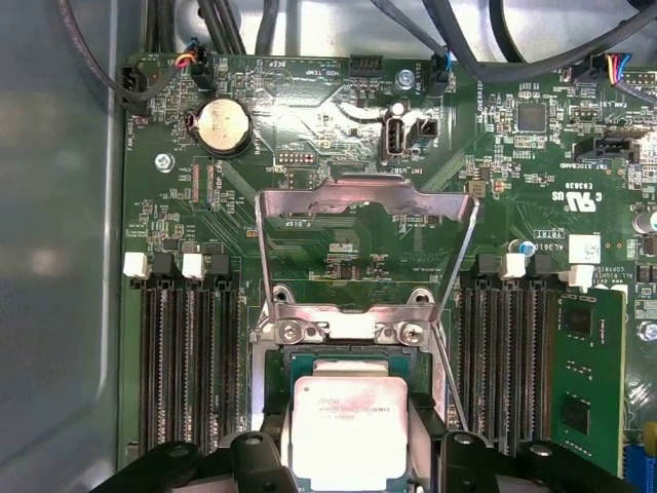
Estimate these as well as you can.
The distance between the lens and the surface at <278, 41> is 6.9 inches.
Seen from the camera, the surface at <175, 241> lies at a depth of 6.3 inches.
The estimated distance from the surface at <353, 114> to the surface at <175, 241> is 3.4 inches.
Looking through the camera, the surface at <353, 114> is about 6.4 inches away.
